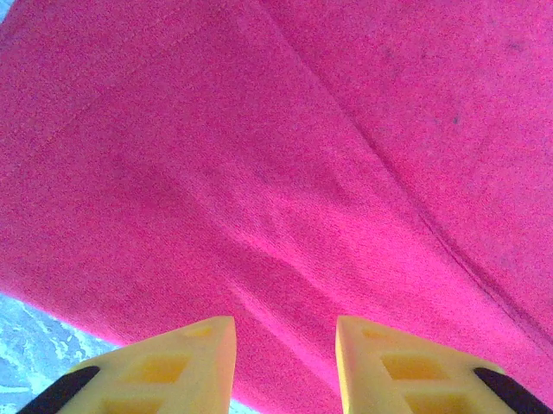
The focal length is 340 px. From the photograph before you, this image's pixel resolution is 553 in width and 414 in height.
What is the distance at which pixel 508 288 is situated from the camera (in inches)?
6.06

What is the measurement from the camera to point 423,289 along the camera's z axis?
0.15 m

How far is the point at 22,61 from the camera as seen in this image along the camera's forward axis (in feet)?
0.33

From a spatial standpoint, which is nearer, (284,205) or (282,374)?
(284,205)

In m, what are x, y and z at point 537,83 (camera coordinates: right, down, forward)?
(0.100, -0.049, 0.131)

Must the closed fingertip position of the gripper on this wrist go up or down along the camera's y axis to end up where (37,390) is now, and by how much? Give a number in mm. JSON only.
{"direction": "down", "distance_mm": 37}

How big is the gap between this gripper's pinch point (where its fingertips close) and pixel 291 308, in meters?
0.04

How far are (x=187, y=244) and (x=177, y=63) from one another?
2.42 inches

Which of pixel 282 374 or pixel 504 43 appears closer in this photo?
pixel 504 43

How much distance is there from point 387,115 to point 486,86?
0.136 feet

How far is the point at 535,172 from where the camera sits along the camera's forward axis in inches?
5.60

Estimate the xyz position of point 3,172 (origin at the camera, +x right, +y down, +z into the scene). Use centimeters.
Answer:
(-9.0, -1.1, 10.8)

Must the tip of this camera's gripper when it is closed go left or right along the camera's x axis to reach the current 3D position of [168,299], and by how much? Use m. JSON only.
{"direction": "left", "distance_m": 0.044}

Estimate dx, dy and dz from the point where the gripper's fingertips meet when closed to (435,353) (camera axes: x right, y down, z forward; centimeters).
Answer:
(3.0, -0.5, -2.4)

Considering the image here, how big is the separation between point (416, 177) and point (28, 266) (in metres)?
0.15

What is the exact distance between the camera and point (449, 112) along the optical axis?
12.8 cm

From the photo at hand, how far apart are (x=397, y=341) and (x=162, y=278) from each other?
0.283 ft

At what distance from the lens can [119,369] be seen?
0.208ft

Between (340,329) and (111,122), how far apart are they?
3.68 inches

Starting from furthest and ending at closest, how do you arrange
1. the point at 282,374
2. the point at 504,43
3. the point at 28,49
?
the point at 282,374 > the point at 504,43 > the point at 28,49

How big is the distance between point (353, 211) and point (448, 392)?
3.18 inches

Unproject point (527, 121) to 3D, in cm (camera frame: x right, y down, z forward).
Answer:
(9.9, -3.5, 13.5)

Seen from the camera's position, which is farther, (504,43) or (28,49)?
(504,43)

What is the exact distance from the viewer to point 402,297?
148 millimetres

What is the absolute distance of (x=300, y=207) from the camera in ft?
0.42

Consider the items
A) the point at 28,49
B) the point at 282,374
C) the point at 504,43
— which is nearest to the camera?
the point at 28,49

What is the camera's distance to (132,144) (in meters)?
0.11
